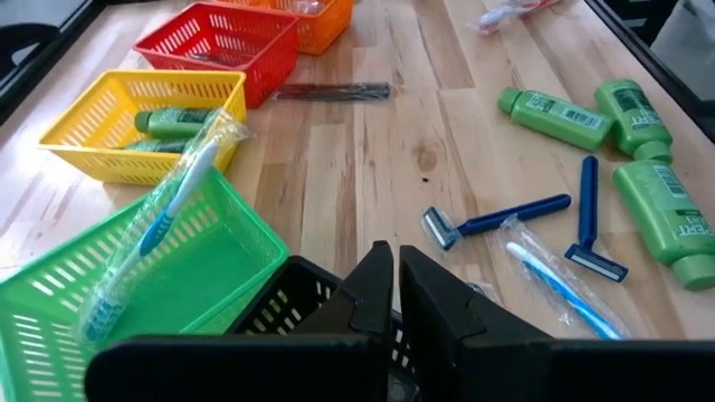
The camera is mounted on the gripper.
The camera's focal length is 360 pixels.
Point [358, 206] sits 31.0 centimeters from the camera.
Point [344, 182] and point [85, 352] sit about 22.6 centimeters from each other.
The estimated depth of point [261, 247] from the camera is 24.8 centimeters.
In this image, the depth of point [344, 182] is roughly 32.7 centimeters.
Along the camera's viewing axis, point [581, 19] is 46.8 centimeters out.
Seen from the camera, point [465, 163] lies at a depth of 32.9 centimeters.
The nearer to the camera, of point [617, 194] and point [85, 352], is point [85, 352].
